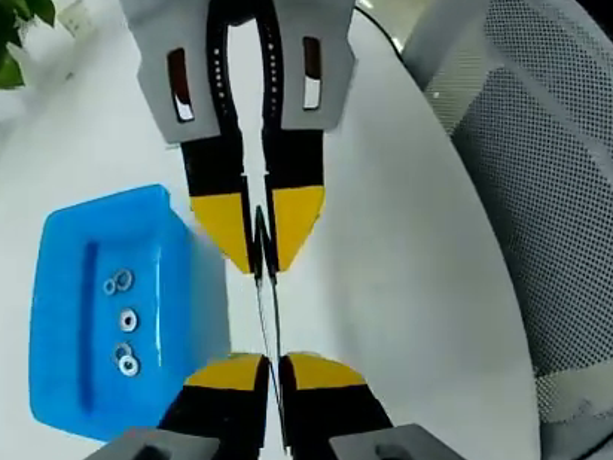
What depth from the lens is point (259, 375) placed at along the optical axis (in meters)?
0.094

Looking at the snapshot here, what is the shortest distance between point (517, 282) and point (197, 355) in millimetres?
295

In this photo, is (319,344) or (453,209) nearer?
(319,344)

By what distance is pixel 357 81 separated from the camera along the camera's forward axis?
29.3cm

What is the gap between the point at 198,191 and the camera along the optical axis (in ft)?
0.381

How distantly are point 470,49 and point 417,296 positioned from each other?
0.254 meters

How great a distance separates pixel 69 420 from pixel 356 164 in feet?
0.965

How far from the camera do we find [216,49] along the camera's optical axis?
0.097 metres

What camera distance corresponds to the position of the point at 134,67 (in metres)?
0.350

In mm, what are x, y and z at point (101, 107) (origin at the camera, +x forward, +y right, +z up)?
(321, -262, 157)

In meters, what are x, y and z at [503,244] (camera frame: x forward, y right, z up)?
(0.280, 0.205, -0.018)

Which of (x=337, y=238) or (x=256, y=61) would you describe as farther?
(x=256, y=61)

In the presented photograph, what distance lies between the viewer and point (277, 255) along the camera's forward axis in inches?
5.43

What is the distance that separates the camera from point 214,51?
9.6 cm

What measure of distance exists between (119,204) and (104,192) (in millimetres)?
96

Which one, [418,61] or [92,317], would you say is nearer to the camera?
[92,317]

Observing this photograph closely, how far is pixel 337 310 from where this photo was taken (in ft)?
0.673

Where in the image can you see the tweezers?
[271, 273]
